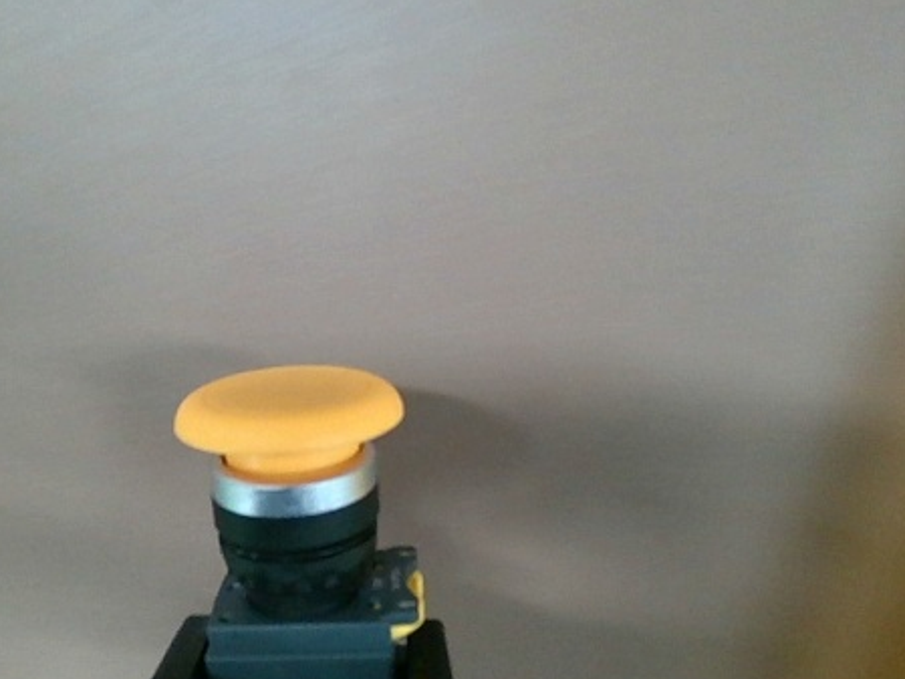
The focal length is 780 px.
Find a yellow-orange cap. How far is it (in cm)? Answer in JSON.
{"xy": [289, 412], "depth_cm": 13.4}
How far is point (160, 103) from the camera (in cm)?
18.0
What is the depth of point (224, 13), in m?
0.175
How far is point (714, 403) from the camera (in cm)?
18.3
